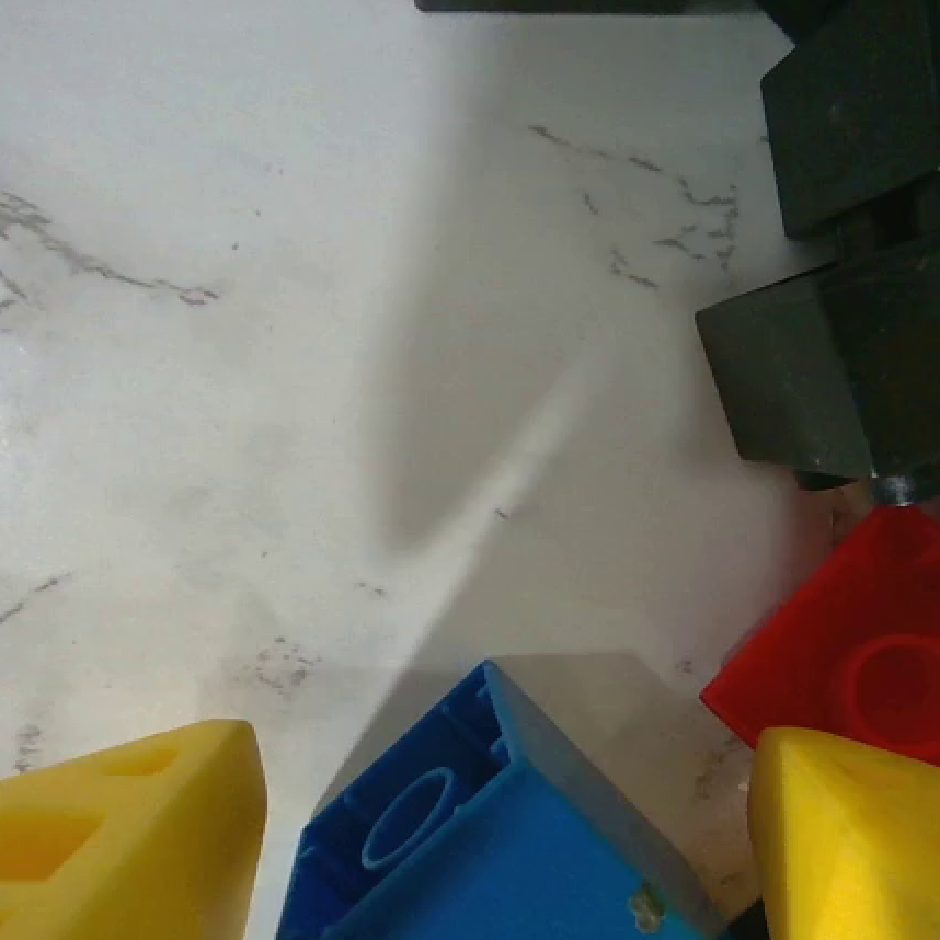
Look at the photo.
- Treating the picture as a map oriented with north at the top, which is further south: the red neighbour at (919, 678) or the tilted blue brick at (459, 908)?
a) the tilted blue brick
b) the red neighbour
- a) the tilted blue brick
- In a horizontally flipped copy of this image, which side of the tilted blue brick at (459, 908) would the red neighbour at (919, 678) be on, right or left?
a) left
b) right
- a) left
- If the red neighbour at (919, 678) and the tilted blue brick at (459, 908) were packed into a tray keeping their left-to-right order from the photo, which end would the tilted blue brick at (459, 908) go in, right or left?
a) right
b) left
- b) left
